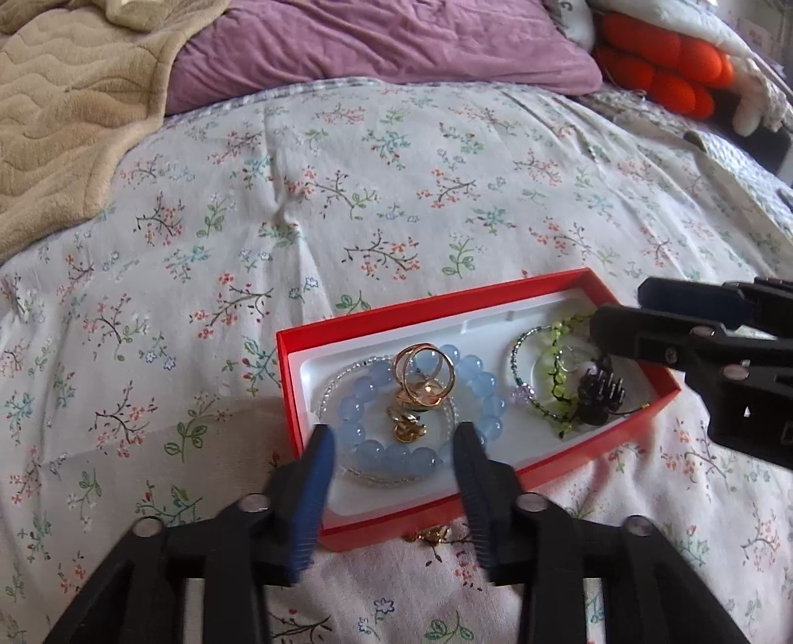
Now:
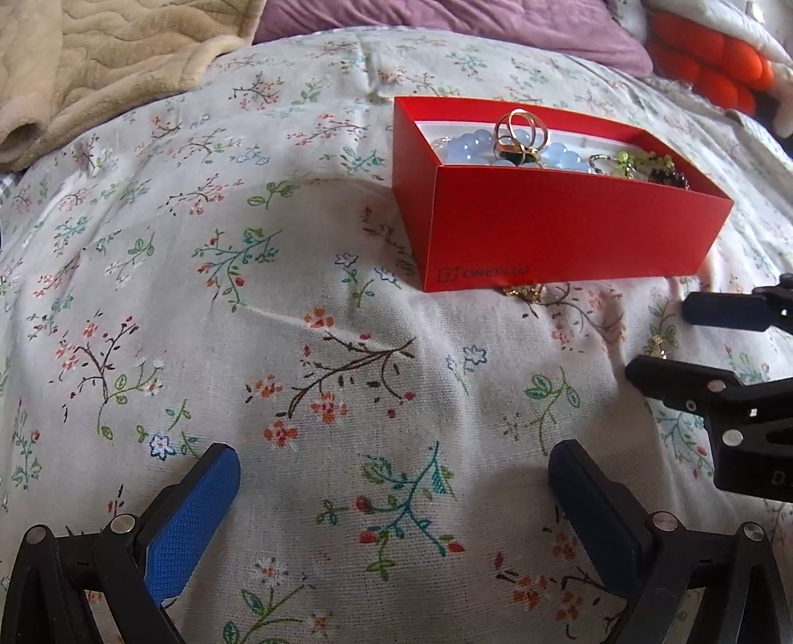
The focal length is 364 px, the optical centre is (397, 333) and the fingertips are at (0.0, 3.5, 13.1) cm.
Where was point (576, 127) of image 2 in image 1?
[502, 297]
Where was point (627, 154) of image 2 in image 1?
[561, 324]
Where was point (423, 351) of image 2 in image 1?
[338, 625]
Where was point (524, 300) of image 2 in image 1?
[428, 544]
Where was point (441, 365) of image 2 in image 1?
[354, 631]
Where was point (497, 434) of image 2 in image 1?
out of view
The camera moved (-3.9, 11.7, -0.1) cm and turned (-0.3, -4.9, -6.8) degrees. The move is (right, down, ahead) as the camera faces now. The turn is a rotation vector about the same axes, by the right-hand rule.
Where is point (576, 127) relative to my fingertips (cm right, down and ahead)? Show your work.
Match in image 1: (502, 297)
Lens distortion: too large to triangulate
Depth by eye ≈ 18.1 cm
Right of the camera ≈ 11.2 cm
Down from the camera ≈ -12.9 cm
Offset = (right, down, depth) − fingertips = (11.2, -12.9, 18.1) − (0.0, 3.5, 13.1) = (11.2, -16.4, 5.0) cm
Between the fingers? no
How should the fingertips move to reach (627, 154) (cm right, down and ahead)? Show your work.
Match in image 1: (561, 324)
Lens distortion: too large to triangulate
Depth by eye ≈ 17.7 cm
Right of the camera ≈ 14.7 cm
Down from the camera ≈ -11.4 cm
Offset = (right, down, depth) − fingertips = (14.7, -11.4, 17.7) − (0.0, 3.5, 13.1) = (14.7, -14.9, 4.6) cm
Between the fingers? no
